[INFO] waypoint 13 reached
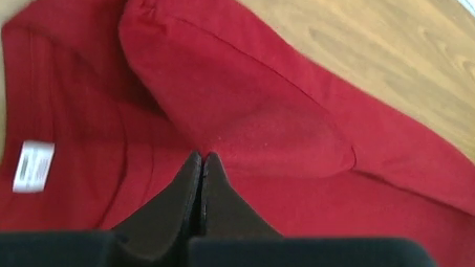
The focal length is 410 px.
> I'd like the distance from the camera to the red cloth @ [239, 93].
11.9 in from the camera.
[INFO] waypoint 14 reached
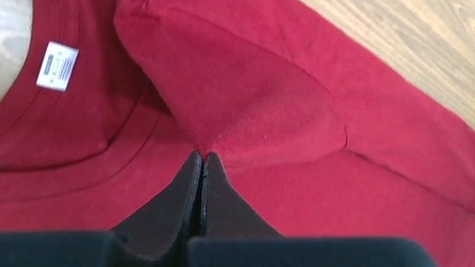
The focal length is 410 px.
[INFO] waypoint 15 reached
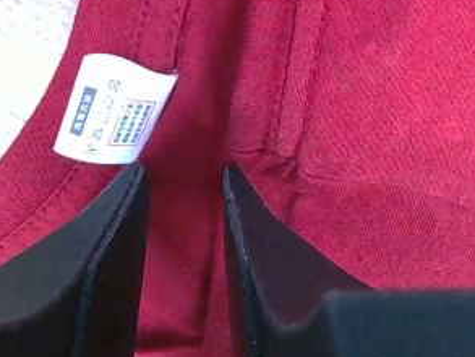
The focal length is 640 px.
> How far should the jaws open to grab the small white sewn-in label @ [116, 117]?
Close to 0.8 in.
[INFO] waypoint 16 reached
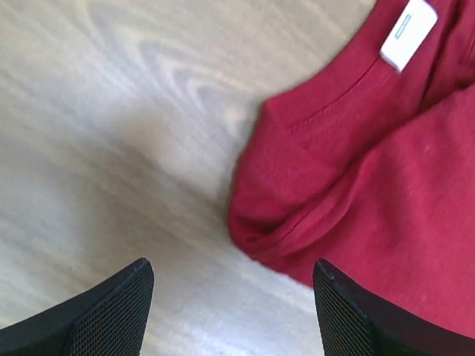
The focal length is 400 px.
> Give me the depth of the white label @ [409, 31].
The camera is 7.0 in from the white label @ [409, 31].
